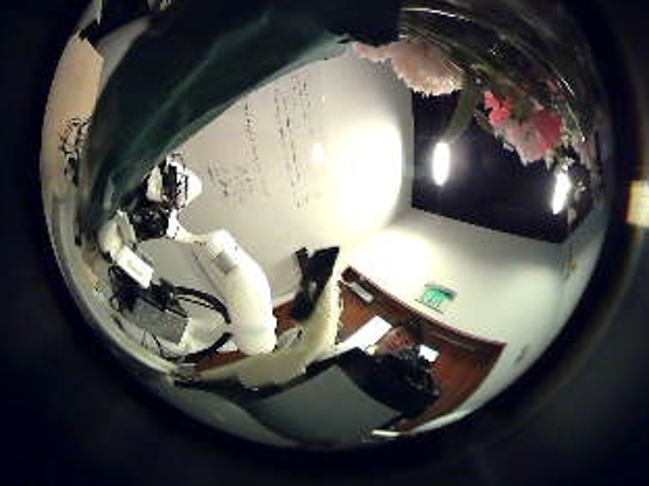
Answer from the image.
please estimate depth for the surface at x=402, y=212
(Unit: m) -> Approximately 2.18 metres.
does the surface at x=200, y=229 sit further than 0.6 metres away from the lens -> Yes.
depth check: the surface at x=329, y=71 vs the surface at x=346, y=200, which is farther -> The surface at x=346, y=200.
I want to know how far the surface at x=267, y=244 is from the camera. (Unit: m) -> Approximately 1.27 metres.
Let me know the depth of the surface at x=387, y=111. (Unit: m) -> Approximately 1.17 metres.
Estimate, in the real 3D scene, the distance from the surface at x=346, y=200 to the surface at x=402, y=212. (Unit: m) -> Approximately 1.18 metres.
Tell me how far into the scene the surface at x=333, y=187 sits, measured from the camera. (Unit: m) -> Approximately 1.31 metres.
